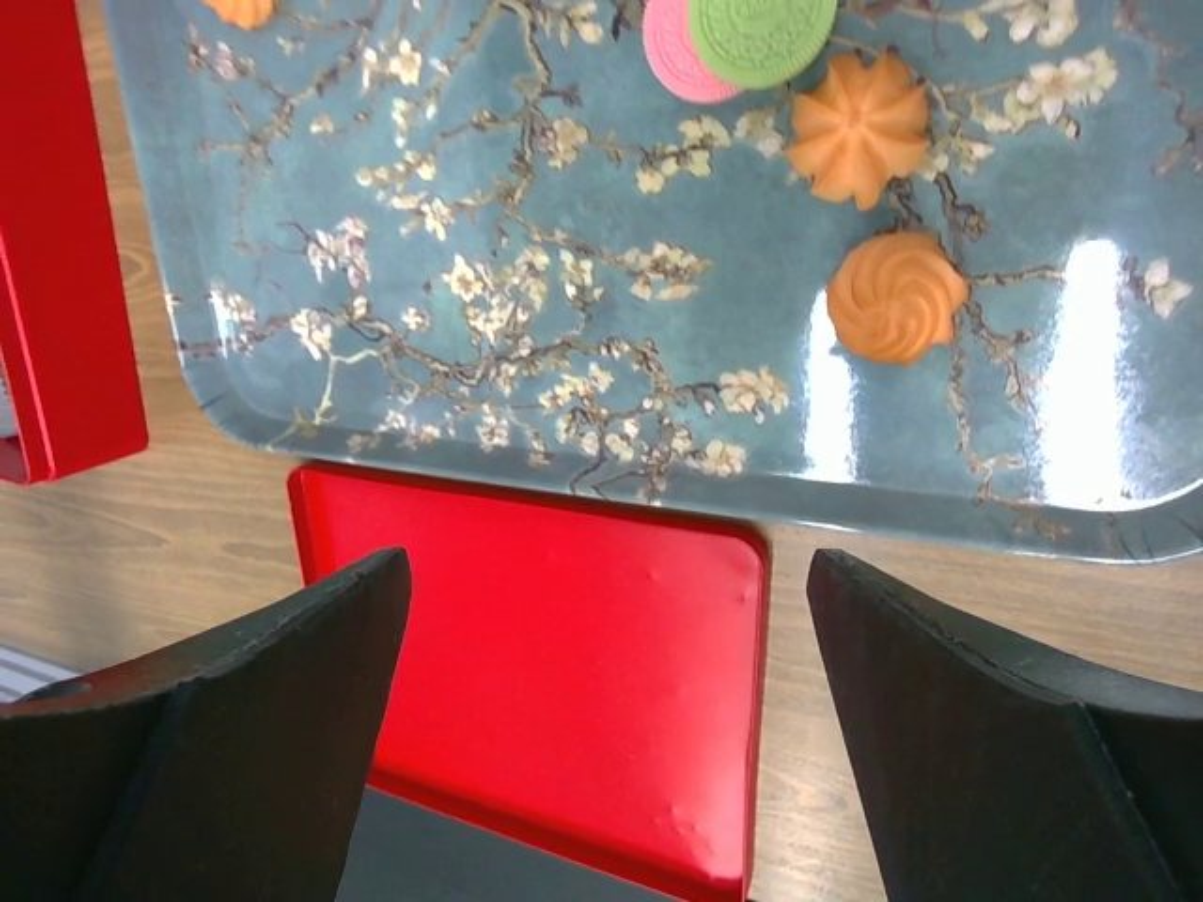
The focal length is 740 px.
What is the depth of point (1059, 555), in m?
0.230
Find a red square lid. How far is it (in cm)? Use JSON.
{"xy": [574, 705], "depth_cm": 36.0}
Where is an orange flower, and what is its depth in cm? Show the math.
Location: (858, 126)
Endpoints: (822, 85), (899, 175)
Size in the image = sqrt((899 - 822)^2 + (175 - 85)^2) = 118 px
Physical size ≈ 3.6 cm
Distance from the camera = focal length * physical size / size in the image = 740 * 3.6 / 118 = 22.6 cm
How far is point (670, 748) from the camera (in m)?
0.344
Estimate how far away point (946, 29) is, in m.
0.210
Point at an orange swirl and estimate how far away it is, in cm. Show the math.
Location: (895, 292)
Endpoints: (867, 243), (924, 351)
Size in the image = sqrt((924 - 867)^2 + (351 - 243)^2) = 122 px
Physical size ≈ 3.9 cm
Distance from the camera = focal length * physical size / size in the image = 740 * 3.9 / 122 = 23.7 cm
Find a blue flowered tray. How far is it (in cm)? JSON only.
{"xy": [457, 252], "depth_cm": 30.0}
